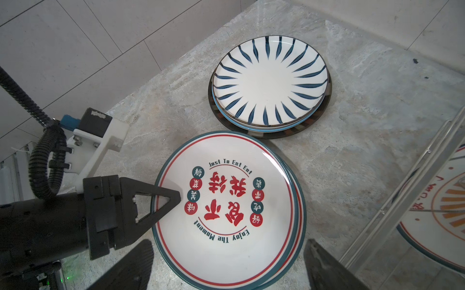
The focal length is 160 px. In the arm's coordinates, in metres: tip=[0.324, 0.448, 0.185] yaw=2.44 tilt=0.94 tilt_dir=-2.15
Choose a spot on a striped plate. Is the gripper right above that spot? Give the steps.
Striped plate: pixel (270, 80)
Going straight down, the gripper lands at: (239, 246)
Error right in the image ≈ 0.072 m
Error up in the image ≈ 0.260 m
Image right, in the arm's axes = (cos(yaw), sin(yaw)) = (cos(2.44), sin(2.44)) = (-0.764, 0.645)
Image up, in the arm's axes = (-sin(yaw), cos(yaw)) = (-0.645, -0.764)
Move = error right · image right + error up · image up = 0.072 · (-0.764, 0.645) + 0.260 · (-0.645, -0.764) = (-0.223, -0.152) m
Target = tip + move = (0.324, 0.448) + (-0.223, -0.152) = (0.101, 0.296) m
Length of the move = √((-0.223)² + (-0.152)²) = 0.270 m
Lined up (within 0.02 m)? 0.270 ≥ 0.02, so no
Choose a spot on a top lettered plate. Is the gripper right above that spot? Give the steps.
Top lettered plate: pixel (226, 200)
Going straight down, the gripper lands at: (239, 246)
Error right in the image ≈ -0.016 m
Error up in the image ≈ 0.056 m
Image right, in the arm's axes = (cos(yaw), sin(yaw)) = (cos(2.44), sin(2.44)) = (-0.764, 0.645)
Image up, in the arm's axes = (-sin(yaw), cos(yaw)) = (-0.645, -0.764)
Move = error right · image right + error up · image up = -0.016 · (-0.764, 0.645) + 0.056 · (-0.645, -0.764) = (-0.024, -0.053) m
Target = tip + move = (0.324, 0.448) + (-0.024, -0.053) = (0.300, 0.395) m
Length of the move = √((-0.024)² + (-0.053)²) = 0.058 m
Lined up (within 0.02 m)? 0.058 ≥ 0.02, so no
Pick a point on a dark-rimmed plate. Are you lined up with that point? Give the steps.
Dark-rimmed plate: pixel (314, 120)
Going straight down, the gripper lands at: (239, 246)
Error right in the image ≈ 0.131 m
Error up in the image ≈ 0.170 m
Image right, in the arm's axes = (cos(yaw), sin(yaw)) = (cos(2.44), sin(2.44)) = (-0.764, 0.645)
Image up, in the arm's axes = (-sin(yaw), cos(yaw)) = (-0.645, -0.764)
Move = error right · image right + error up · image up = 0.131 · (-0.764, 0.645) + 0.170 · (-0.645, -0.764) = (-0.210, -0.045) m
Target = tip + move = (0.324, 0.448) + (-0.210, -0.045) = (0.114, 0.403) m
Length of the move = √((-0.210)² + (-0.045)²) = 0.215 m
Lined up (within 0.02 m)? 0.215 ≥ 0.02, so no
